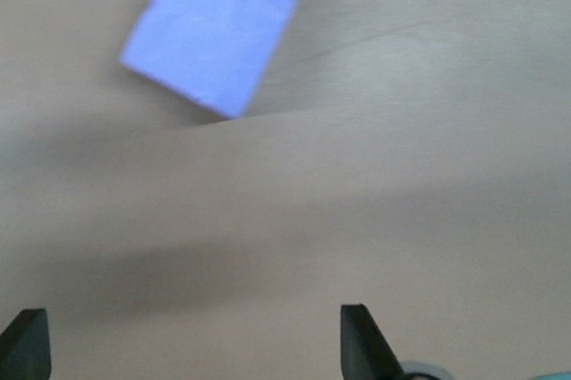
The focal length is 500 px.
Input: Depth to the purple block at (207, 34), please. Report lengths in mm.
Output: 225
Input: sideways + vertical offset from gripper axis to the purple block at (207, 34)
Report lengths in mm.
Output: right: 2, then up: 96
